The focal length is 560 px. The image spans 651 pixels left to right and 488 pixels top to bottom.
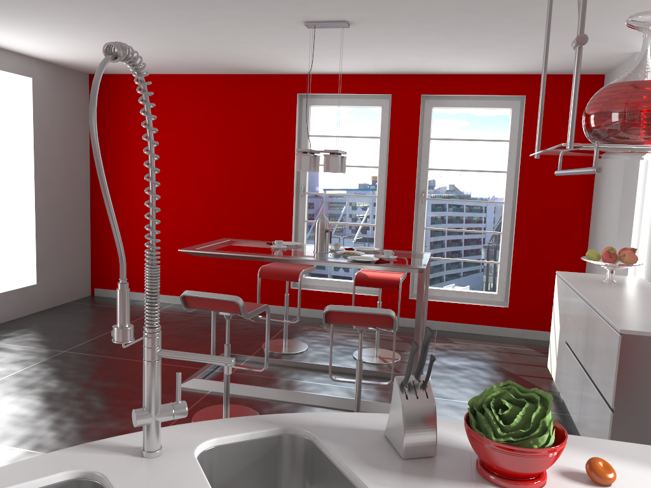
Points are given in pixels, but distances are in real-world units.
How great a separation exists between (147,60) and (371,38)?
2441 mm

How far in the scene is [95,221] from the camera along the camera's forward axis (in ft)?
21.9

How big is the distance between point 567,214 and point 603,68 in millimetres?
1366

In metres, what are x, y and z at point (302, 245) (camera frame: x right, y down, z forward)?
(-0.18, 0.01, 4.42)

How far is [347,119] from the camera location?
6.00 m

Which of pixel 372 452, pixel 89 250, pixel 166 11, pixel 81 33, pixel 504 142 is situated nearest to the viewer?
pixel 372 452

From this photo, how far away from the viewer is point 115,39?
4660 millimetres

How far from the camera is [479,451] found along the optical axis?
4.17 feet

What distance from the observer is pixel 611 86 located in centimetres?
111

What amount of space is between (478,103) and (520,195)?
1.02m

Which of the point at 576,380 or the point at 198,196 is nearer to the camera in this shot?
the point at 576,380

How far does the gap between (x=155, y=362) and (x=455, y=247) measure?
16.1ft

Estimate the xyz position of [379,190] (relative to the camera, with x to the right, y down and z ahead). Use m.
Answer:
(0.57, -0.56, 5.99)

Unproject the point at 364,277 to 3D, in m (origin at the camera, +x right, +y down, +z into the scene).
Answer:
(0.33, 0.28, 4.71)

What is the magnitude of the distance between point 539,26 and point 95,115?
3512 millimetres

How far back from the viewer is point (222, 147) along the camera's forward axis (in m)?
6.22

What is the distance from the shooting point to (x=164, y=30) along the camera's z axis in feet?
14.1

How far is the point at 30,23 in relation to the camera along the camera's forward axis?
427cm

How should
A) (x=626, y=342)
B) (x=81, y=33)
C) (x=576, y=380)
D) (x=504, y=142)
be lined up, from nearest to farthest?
(x=626, y=342), (x=576, y=380), (x=81, y=33), (x=504, y=142)

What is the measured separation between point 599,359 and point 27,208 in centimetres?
543

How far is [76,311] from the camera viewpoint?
604 centimetres

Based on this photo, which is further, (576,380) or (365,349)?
(365,349)

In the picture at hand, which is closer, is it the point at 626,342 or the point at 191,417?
the point at 626,342
